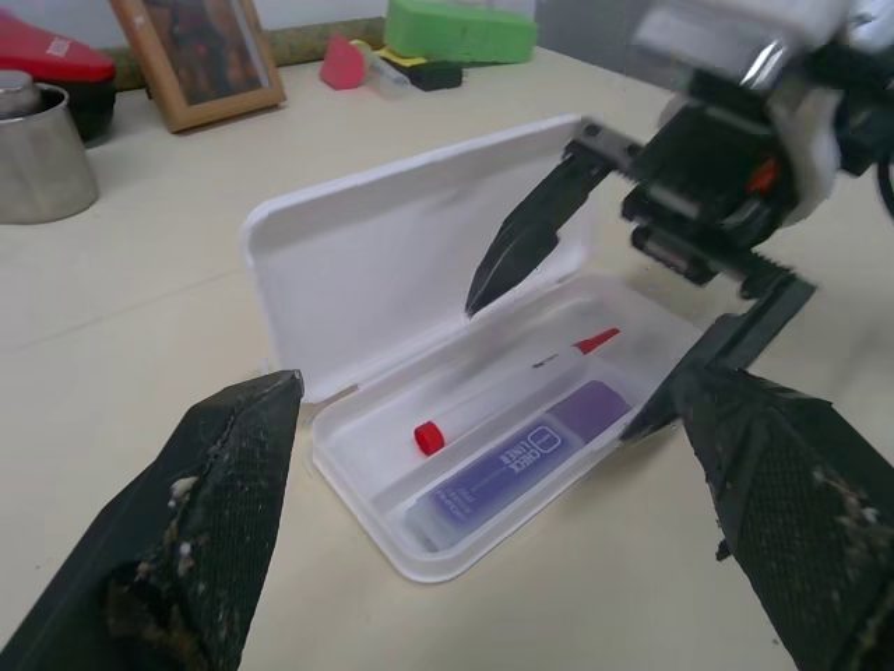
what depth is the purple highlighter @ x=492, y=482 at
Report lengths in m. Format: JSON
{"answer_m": 0.226}

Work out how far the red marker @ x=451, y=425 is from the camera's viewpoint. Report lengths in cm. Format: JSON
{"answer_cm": 25.8}

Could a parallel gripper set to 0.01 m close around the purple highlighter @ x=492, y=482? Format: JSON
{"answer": false}

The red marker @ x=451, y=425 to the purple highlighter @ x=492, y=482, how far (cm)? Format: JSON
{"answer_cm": 4.1}

